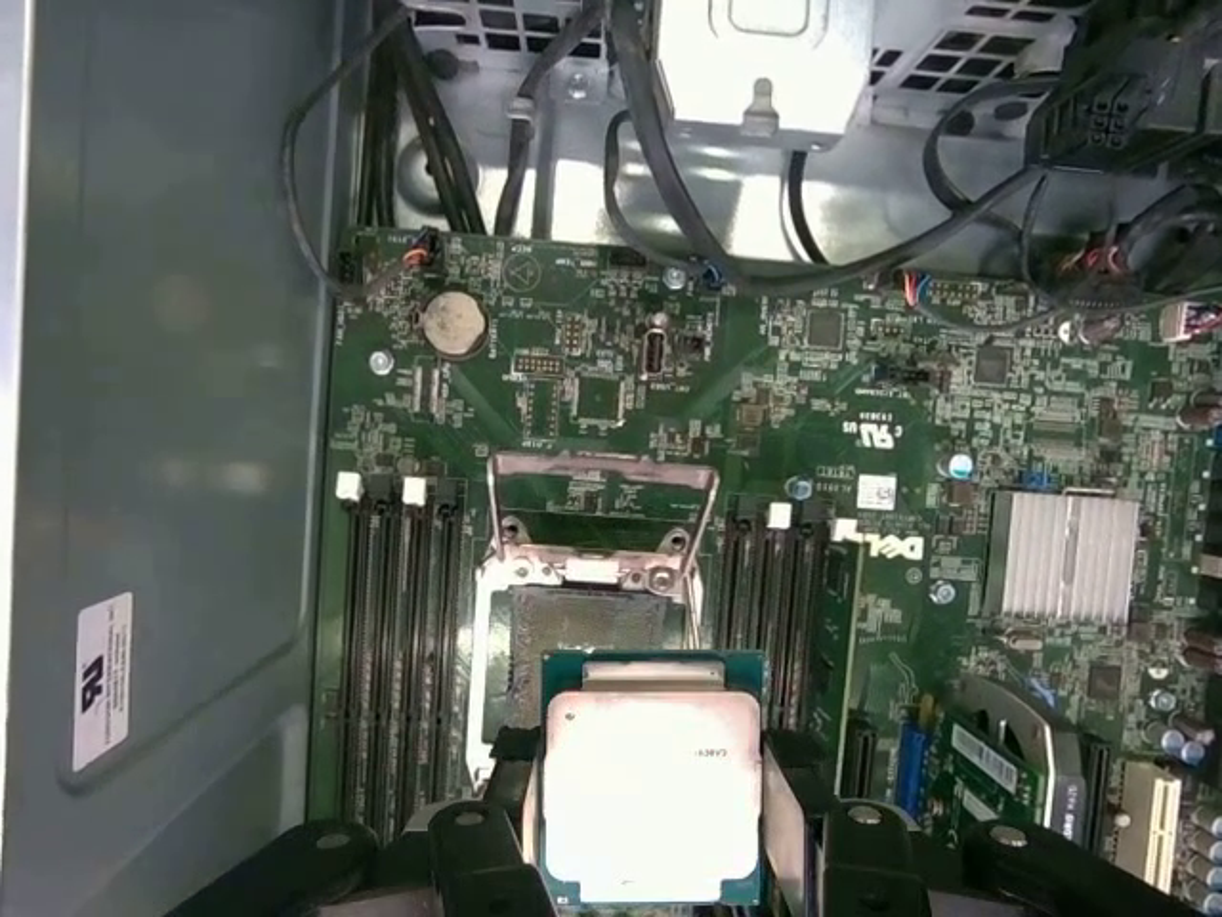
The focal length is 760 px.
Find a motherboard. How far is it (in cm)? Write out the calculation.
Location: (923, 545)
Opposite edges: (321, 526), (1199, 595)
Size in the image = sqrt((1199 - 321)^2 + (595 - 526)^2) = 881 px
True size: about 30.6 cm
Depth = focal length * true size / size in the image = 760 * 30.6 / 881 = 26.4 cm
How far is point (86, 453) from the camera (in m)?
0.123
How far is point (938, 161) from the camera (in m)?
0.242
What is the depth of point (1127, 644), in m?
0.264
